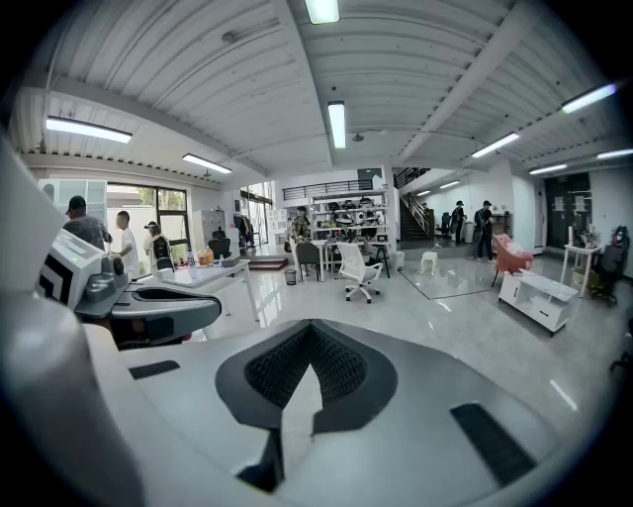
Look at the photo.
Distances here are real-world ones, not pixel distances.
Prompt: How far apart, point to point, are the spot at [387, 211] and the spot at [312, 277]?
Response: Approx. 2.51 metres

Prompt: Calculate the distance from the spot at [206, 197] to the spot at [236, 179].
Response: Approx. 1.15 metres

Prompt: Under 3.6 metres from the camera, the spot at [239, 324]? Yes or no?
Response: Yes

